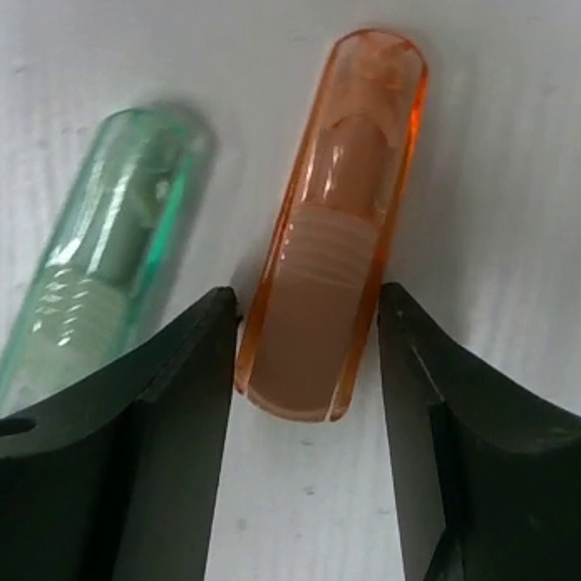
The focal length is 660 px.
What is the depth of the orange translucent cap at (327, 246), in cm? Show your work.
Actual size: about 8.3 cm
Endpoints: (283, 417), (383, 29)
Size in the image = sqrt((383 - 283)^2 + (417 - 29)^2) = 401 px
Depth = focal length * actual size / size in the image = 660 * 8.3 / 401 = 13.7 cm
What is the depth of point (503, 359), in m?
0.153
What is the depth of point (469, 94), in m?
0.139
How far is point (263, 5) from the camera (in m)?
0.136
